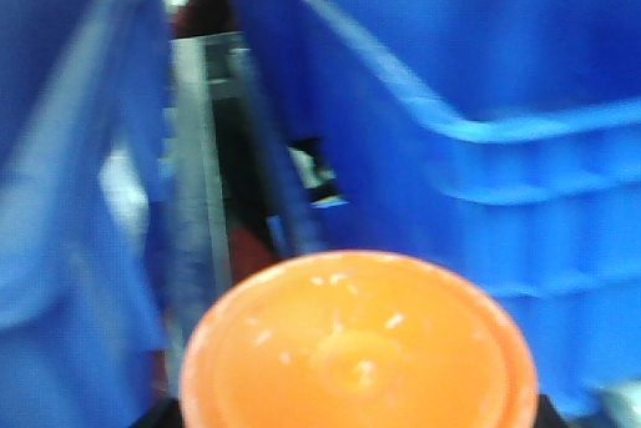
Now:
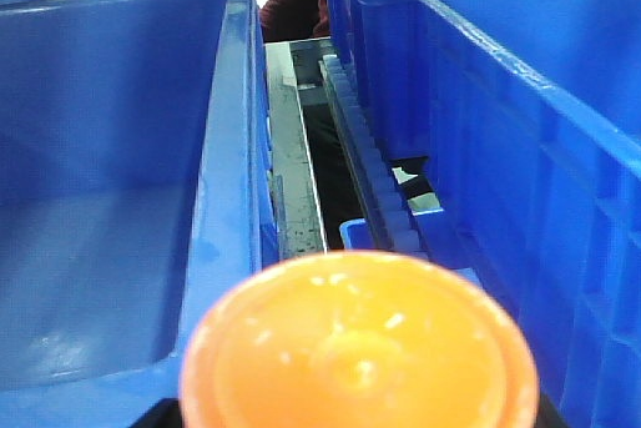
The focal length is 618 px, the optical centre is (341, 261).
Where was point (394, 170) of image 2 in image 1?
[294, 151]
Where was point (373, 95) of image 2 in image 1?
[268, 81]
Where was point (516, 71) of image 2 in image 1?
[351, 44]
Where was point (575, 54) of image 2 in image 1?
[448, 34]
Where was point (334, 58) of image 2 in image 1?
[246, 51]
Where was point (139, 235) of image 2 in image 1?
hidden
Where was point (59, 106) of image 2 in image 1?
out of view
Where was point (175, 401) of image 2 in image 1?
on the gripper
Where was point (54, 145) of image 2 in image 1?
out of view
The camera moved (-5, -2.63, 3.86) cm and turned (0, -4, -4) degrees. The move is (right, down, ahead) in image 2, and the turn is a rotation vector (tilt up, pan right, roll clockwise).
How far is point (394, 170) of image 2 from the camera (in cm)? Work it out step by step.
Same point in image 1: (294, 151)
Lens distortion: small
Without the rotation = (294, 151) rotated by (0, 4, 4) degrees = (345, 150)
Shift in x = 345 - 394 = -49 px
Pixels from centre = 345 - 341 = 4 px
Depth = (focal length * move right - pixels from centre * move ahead) / shift = (618 * (-5) - 4 * 3.86) / (-49) = (-3090 - 15.44) / (-49) = -3105.44 / (-49) = 63.4 cm
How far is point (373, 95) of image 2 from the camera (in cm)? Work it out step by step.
Same point in image 1: (268, 81)
Lens distortion: small
Without the rotation = (268, 81) rotated by (0, 4, 4) degrees = (324, 79)
Shift in x = 324 - 373 = -49 px
Pixels from centre = 324 - 341 = -17 px
Depth = (focal length * move right - pixels from centre * move ahead) / shift = (618 * (-5) - (-17) * 3.86) / (-49) = (-3090 - (-65.62)) / (-49) = -3024.38 / (-49) = 61.7 cm
